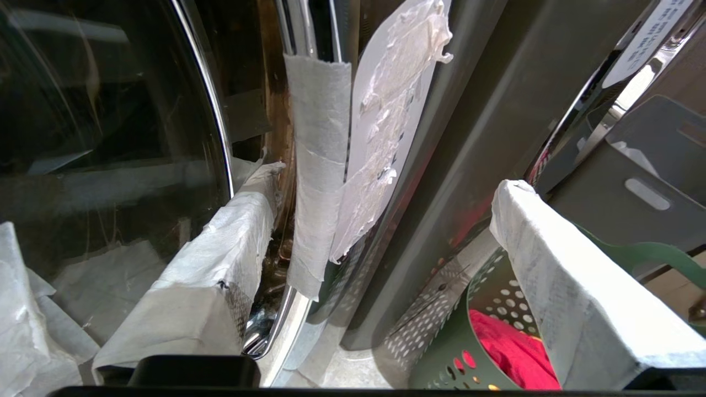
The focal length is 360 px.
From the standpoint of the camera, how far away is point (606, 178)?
0.673 meters

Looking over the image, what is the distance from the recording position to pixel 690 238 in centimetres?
64.3

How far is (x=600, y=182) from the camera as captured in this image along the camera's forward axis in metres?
0.684

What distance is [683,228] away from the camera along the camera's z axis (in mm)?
636

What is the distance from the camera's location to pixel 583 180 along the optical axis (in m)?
0.706

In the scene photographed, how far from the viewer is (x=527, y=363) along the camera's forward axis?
0.508 m

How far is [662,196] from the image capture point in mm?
626

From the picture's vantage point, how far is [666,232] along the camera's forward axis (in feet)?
2.159

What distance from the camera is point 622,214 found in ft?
2.254
